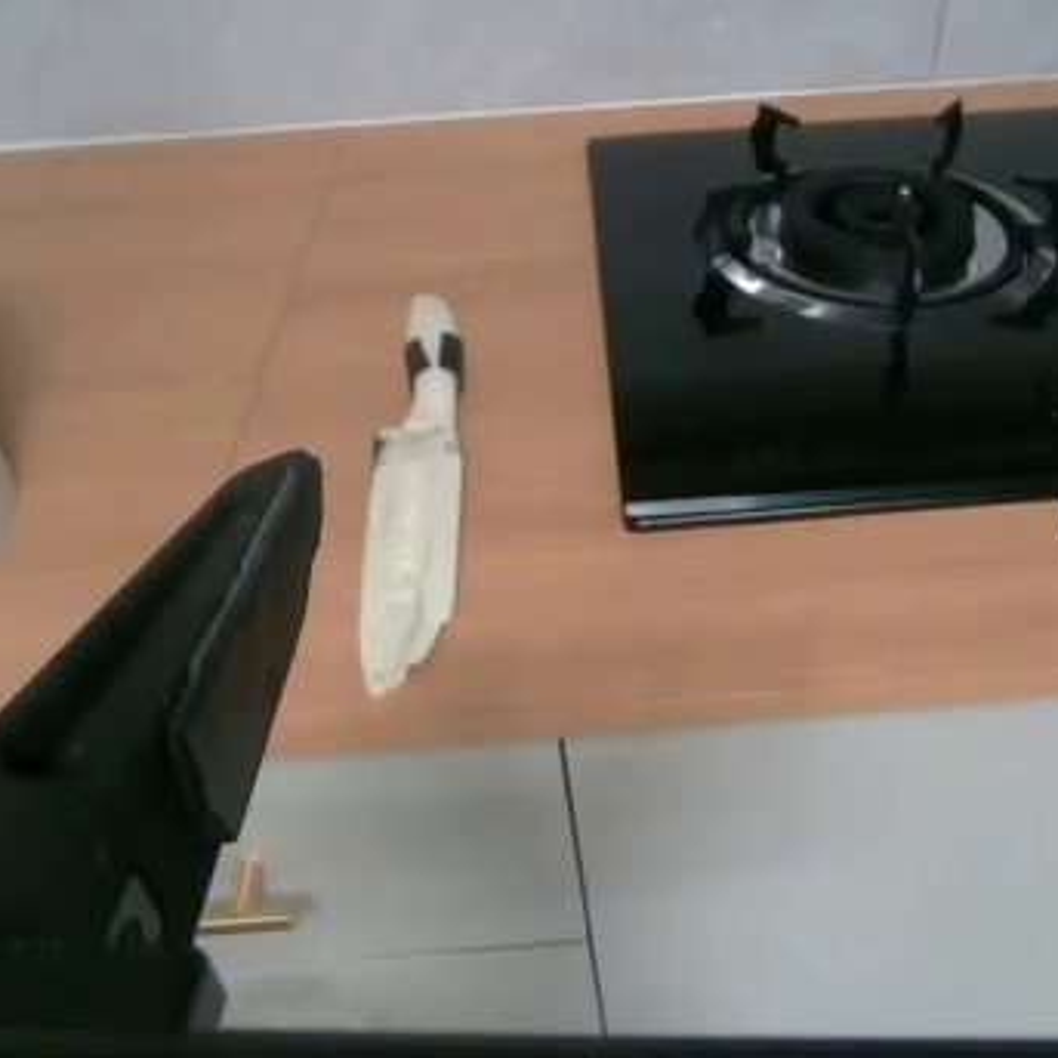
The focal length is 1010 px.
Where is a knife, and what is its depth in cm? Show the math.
Location: (417, 504)
Opposite edges: (372, 493), (462, 498)
Size in the image = √((462 - 372)² + (498 - 493)²) = 90 px
Real size ≈ 3.6 cm
Distance = focal length × real size / size in the image = 1010 × 3.6 / 90 = 40.4 cm
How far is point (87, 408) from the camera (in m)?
0.476
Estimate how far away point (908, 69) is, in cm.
78.4
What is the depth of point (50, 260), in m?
0.577
